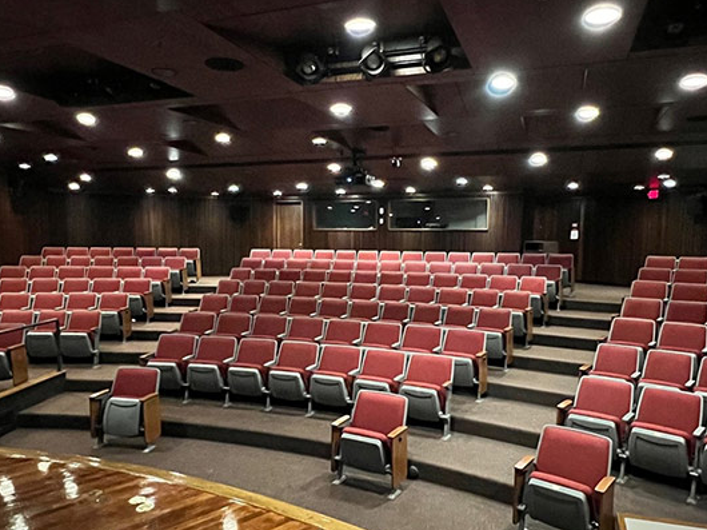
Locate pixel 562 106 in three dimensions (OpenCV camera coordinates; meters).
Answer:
(1.96, -1.46, 5.20)

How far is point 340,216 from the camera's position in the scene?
12715 millimetres

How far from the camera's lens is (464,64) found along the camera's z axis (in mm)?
4135

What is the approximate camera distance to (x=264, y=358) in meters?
5.58

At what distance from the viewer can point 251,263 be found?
37.9 ft

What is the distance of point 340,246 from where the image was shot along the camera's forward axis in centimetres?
1295

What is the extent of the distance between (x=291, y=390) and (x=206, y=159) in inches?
184

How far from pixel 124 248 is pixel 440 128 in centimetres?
789

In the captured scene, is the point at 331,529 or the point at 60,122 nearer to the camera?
the point at 331,529

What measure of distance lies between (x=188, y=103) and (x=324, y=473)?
358cm

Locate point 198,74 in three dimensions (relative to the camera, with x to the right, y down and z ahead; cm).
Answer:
(-122, -149, 447)

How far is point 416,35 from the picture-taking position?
161 inches

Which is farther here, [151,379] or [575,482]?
[151,379]

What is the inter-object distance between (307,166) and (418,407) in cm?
539

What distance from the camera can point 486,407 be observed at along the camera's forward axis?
494cm

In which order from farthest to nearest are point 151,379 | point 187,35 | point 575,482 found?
point 151,379
point 187,35
point 575,482

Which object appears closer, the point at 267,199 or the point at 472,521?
the point at 472,521

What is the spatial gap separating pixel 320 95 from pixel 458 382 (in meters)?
2.93

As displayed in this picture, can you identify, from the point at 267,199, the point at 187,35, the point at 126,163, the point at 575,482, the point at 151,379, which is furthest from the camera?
the point at 267,199

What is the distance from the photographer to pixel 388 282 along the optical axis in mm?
8530

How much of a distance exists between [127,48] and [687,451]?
15.3 ft

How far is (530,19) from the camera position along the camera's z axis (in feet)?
10.7

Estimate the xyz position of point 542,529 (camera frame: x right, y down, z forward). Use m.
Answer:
(1.19, 1.67, 3.30)
